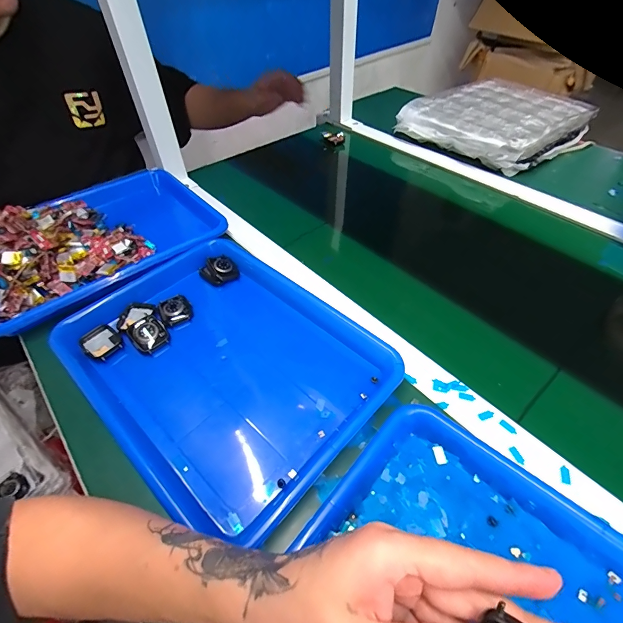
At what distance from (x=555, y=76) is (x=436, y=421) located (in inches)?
71.37

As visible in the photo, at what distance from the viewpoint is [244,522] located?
0.29 meters

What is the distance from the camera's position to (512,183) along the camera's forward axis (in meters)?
0.64

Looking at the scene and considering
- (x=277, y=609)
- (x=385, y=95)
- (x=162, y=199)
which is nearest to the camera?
(x=277, y=609)

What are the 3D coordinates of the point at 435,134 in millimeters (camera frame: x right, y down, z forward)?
(250, -358, 720)

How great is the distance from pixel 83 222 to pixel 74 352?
9.07 inches

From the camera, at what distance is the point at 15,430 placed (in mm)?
606

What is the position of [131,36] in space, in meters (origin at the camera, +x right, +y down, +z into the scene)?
(-0.253, -0.386, 0.500)

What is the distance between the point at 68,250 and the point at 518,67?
189.1cm

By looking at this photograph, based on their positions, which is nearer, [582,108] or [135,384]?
[135,384]

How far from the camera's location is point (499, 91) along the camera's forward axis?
0.78m

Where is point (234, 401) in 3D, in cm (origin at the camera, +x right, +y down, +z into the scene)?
(-7.9, 9.3, 36.8)

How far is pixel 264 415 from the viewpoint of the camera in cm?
35.4

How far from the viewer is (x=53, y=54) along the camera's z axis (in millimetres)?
620

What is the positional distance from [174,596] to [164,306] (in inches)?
11.99

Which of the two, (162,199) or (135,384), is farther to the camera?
(162,199)

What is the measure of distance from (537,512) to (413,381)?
147mm

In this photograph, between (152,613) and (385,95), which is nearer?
(152,613)

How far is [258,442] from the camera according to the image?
1.111ft

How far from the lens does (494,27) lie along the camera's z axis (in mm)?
1531

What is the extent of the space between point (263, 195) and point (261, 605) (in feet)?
2.82

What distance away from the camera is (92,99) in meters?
0.74

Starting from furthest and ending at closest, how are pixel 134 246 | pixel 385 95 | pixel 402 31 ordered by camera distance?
pixel 402 31 → pixel 385 95 → pixel 134 246
